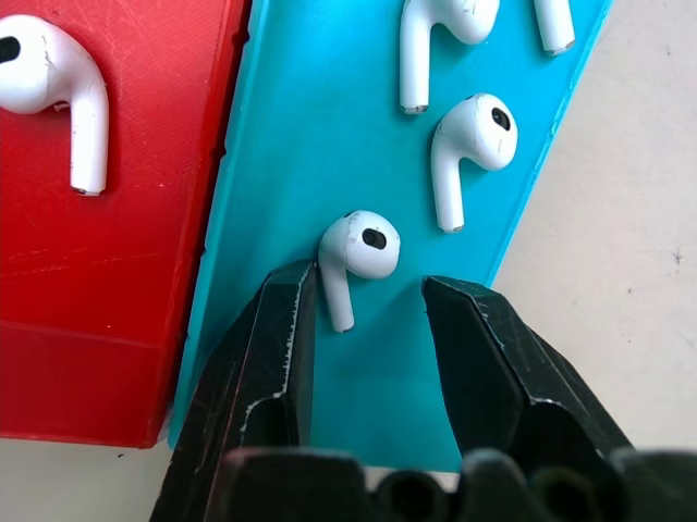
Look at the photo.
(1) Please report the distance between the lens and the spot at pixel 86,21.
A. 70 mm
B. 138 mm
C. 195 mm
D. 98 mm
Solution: A. 70 mm
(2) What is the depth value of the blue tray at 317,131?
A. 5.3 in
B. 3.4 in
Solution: B. 3.4 in
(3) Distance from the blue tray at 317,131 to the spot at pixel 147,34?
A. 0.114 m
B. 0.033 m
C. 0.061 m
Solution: B. 0.033 m
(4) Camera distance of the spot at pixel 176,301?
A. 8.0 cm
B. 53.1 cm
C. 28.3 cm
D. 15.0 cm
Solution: A. 8.0 cm
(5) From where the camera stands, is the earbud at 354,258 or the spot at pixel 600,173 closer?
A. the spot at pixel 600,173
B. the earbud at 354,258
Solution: B. the earbud at 354,258
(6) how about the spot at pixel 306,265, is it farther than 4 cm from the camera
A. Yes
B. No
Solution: A. Yes
